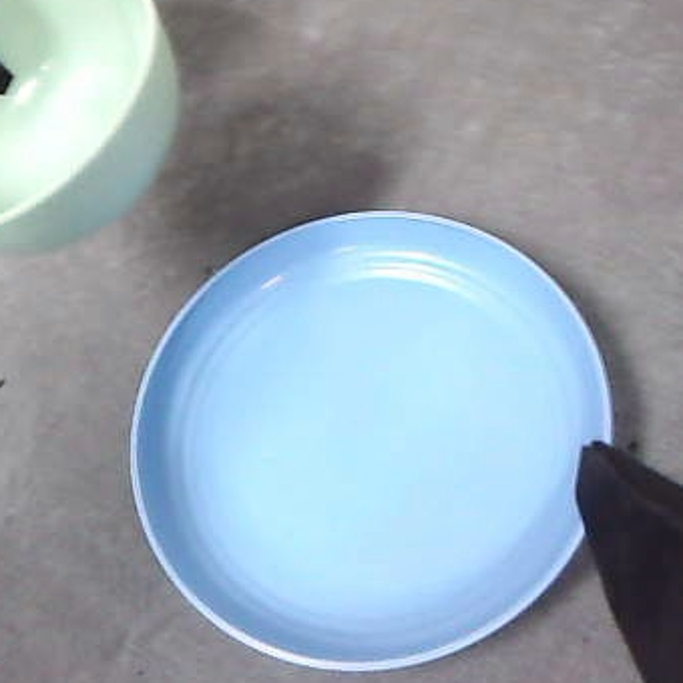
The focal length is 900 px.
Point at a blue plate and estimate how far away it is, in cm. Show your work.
Location: (370, 408)
Edge pixels: (304, 663), (429, 218)
Span in pixels = √((429 − 304)² + (663 − 218)²) = 462 px
Actual span ≈ 19.8 cm
Distance = focal length × actual span / span in pixels = 900 × 19.8 / 462 = 38.6 cm
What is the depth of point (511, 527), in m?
0.356
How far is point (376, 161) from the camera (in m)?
0.476
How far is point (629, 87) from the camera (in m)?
0.453
